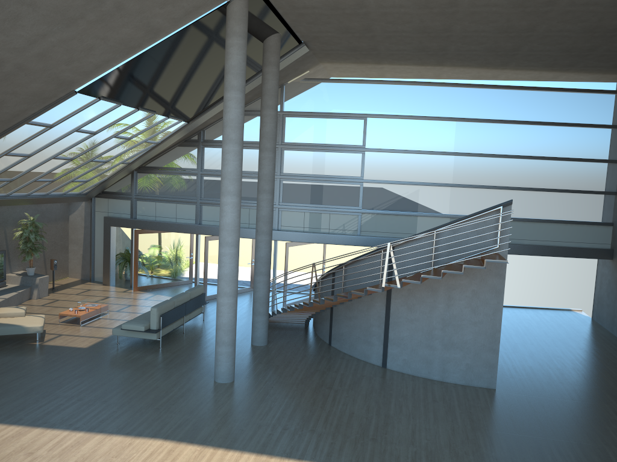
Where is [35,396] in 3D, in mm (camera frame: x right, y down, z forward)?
(-4549, 2760, 8916)

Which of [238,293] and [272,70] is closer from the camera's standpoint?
[272,70]

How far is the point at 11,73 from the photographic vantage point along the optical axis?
8.39m

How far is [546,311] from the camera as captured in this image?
1700cm

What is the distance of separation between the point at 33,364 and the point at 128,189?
807 centimetres

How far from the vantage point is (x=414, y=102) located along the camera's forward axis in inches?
597

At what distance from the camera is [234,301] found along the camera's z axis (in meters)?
9.80

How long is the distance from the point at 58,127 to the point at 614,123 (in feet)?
47.3

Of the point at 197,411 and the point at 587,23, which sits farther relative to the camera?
the point at 587,23

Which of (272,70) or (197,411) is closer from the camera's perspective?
(197,411)

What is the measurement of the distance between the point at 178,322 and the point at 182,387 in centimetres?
317

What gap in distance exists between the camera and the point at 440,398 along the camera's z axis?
966 centimetres

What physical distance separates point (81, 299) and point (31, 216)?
10.9ft

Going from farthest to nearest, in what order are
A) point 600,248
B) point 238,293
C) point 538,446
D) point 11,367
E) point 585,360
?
1. point 238,293
2. point 600,248
3. point 585,360
4. point 11,367
5. point 538,446

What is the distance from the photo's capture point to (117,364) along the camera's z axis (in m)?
10.5

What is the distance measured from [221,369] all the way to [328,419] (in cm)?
235

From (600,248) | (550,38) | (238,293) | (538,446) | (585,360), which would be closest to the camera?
(538,446)

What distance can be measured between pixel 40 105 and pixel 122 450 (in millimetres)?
6396

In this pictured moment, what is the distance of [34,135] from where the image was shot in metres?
11.0

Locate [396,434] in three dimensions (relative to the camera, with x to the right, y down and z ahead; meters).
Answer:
(1.35, 3.12, 8.21)

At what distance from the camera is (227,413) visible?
28.3 ft

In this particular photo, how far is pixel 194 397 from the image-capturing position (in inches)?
361

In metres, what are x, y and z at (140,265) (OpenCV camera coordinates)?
(-5.36, 1.10, 17.02)
